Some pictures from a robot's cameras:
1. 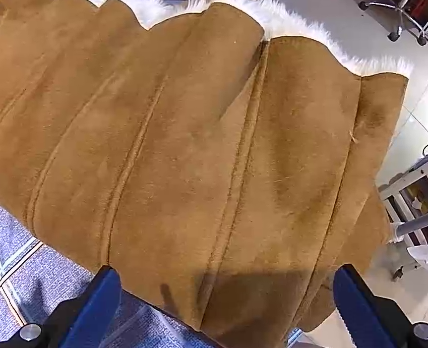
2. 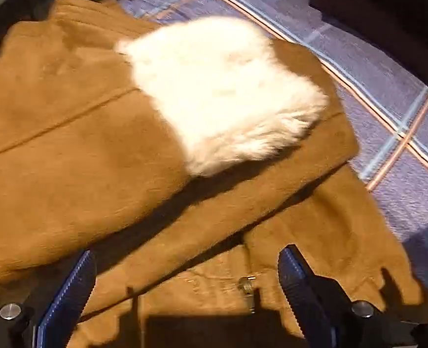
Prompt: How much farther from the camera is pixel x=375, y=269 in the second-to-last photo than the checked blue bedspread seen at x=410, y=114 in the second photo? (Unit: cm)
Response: 71 centimetres.

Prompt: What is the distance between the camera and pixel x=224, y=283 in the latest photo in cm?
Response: 23 centimetres.

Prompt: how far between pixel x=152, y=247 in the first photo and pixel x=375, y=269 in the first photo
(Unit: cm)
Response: 110 centimetres.

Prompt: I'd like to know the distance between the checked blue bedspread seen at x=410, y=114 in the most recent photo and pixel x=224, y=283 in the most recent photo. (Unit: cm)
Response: 30 centimetres.

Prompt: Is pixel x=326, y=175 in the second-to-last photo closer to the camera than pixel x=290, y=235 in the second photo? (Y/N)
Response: Y.

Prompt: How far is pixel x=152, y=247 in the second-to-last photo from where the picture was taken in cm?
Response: 19 centimetres.

